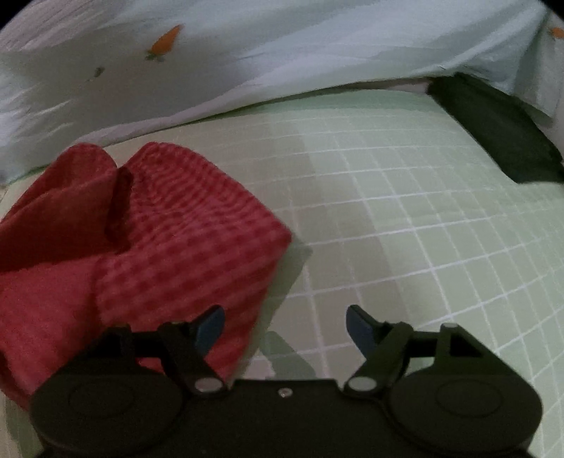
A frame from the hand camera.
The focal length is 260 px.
Q1. Give the depth of the green grid sheet at column 405, row 218 relative to the camera. Give it in cm. Round it. Leave out the unit.
A1. 24

Q2. What's the range from the camera to point column 498, row 331? Give it in cm. Round it. Leave out the unit.
A2. 17

Q3. camera distance: point column 175, row 359 less than point column 334, row 26? True or false?
A3. True

